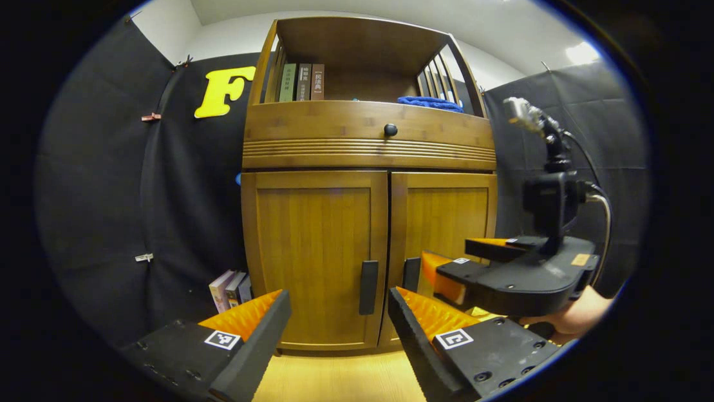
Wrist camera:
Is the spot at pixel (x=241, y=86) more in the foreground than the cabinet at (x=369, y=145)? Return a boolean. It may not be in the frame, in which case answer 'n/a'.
false
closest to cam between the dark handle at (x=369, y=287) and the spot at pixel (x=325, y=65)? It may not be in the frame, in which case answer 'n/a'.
the dark handle at (x=369, y=287)
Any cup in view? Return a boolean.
false
